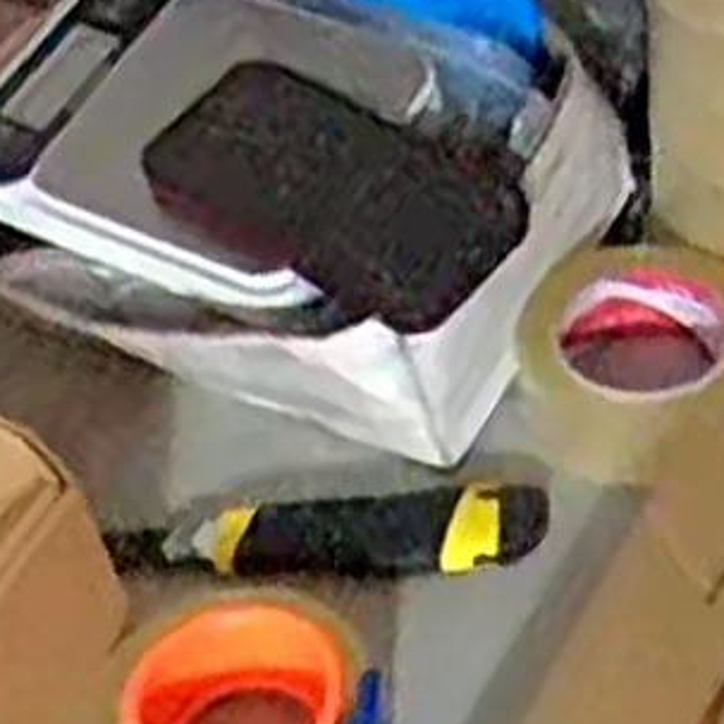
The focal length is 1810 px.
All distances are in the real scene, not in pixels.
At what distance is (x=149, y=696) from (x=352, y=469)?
0.671 feet

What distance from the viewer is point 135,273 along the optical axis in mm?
806

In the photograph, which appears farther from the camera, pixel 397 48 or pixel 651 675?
pixel 397 48

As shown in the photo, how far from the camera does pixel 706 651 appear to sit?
0.745 metres

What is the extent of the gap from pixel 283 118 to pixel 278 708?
0.281 metres

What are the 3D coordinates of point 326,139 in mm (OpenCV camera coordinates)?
(-16, -100, 817)

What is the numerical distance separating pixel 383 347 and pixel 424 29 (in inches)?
6.73

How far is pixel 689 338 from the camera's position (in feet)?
2.699

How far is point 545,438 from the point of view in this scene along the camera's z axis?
2.571 feet

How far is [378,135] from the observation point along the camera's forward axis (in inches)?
31.96

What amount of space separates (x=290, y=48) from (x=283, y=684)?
1.038ft

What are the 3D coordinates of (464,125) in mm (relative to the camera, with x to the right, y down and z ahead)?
(46, -105, 804)

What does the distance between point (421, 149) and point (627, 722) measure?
267 mm

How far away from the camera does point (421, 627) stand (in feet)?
2.395

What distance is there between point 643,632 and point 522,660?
56mm

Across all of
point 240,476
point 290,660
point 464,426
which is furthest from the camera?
point 240,476

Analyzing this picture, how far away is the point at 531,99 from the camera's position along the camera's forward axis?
80.6cm

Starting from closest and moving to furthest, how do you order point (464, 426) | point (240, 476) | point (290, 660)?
1. point (290, 660)
2. point (464, 426)
3. point (240, 476)

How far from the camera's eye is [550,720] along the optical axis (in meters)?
0.723

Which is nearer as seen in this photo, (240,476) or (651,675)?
(651,675)

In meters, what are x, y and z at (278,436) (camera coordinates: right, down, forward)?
(-0.039, 0.035, 0.861)

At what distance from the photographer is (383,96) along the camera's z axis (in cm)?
82.1
